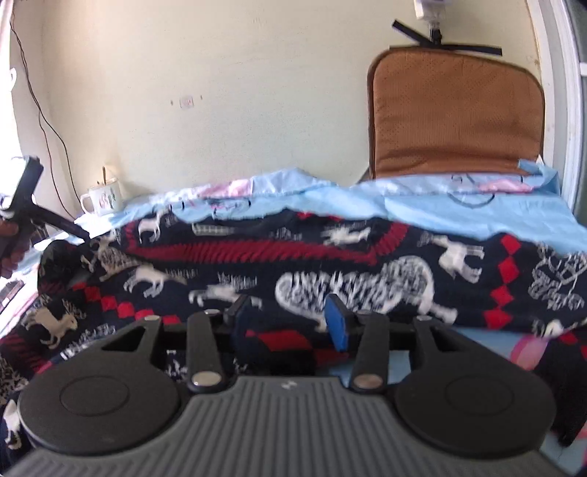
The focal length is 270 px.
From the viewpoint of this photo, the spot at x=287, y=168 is 0.555 m away.
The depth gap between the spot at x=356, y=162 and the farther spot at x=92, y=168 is 0.097 m.
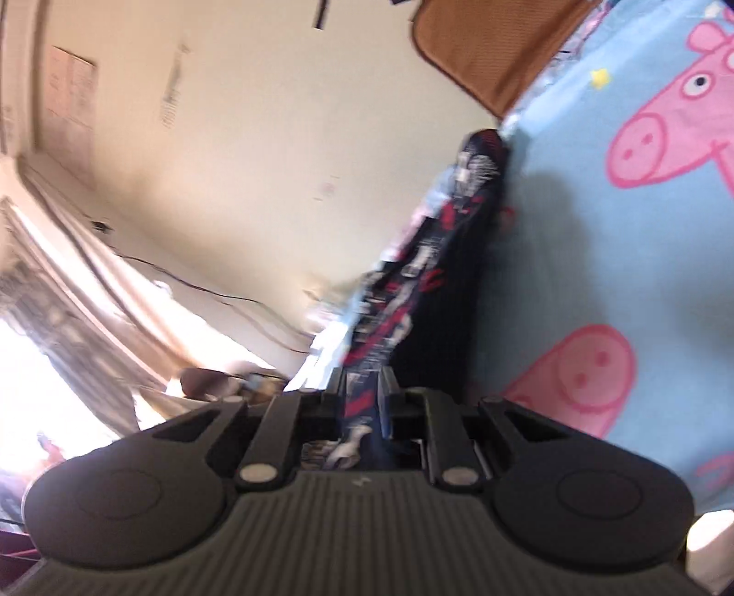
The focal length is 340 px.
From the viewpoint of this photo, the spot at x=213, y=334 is 1.029 m away.
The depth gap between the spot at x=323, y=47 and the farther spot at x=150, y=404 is 0.276 m.
